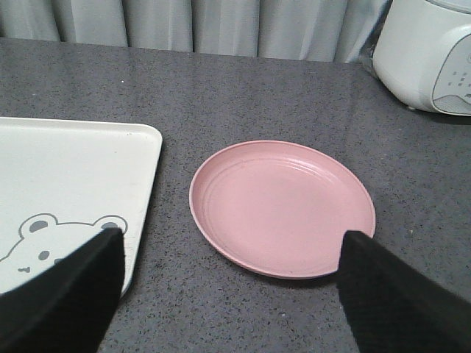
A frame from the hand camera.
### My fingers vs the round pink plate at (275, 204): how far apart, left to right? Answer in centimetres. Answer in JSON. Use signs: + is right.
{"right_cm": 4.9}

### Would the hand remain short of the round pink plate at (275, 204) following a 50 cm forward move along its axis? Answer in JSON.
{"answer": false}

